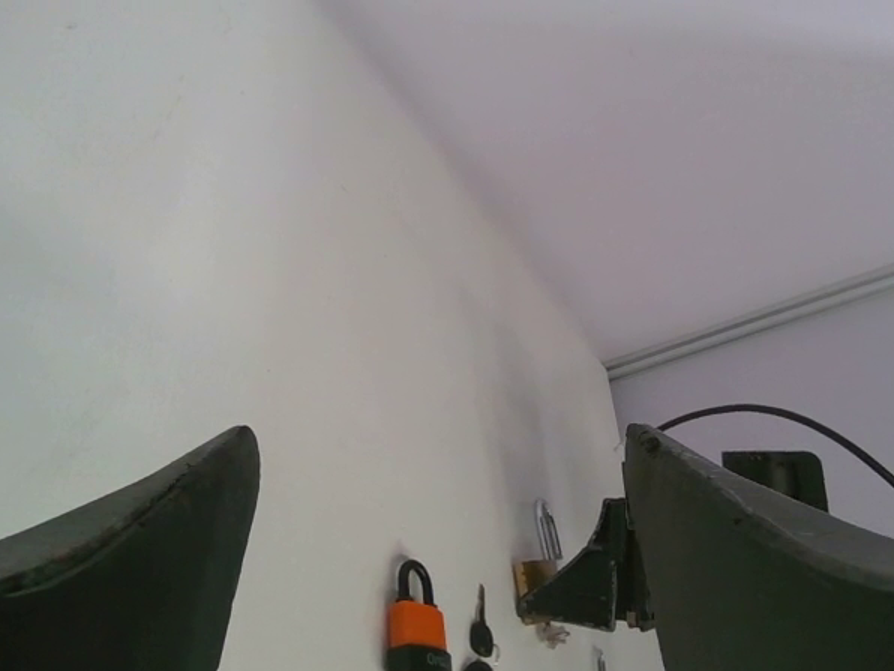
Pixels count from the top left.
finger-to-orange padlock at (416, 641) gap = 27 centimeters.
